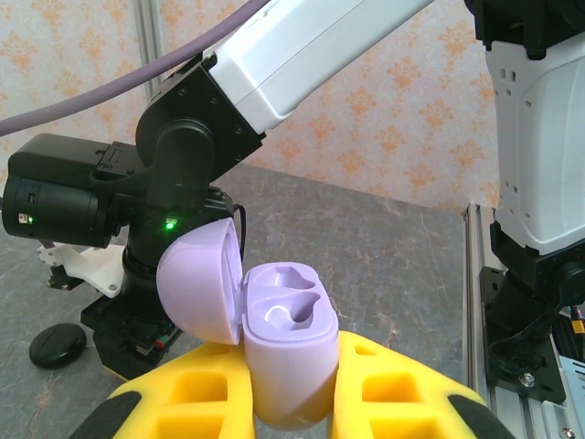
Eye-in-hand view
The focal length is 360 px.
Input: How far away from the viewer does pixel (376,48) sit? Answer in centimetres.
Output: 63.6 cm
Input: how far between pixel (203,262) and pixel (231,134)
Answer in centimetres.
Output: 15.5 cm
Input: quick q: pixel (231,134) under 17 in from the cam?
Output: yes
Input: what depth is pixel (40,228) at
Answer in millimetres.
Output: 224 mm
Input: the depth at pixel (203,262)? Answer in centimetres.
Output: 6.9 cm
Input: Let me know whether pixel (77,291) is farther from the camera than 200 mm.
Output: yes
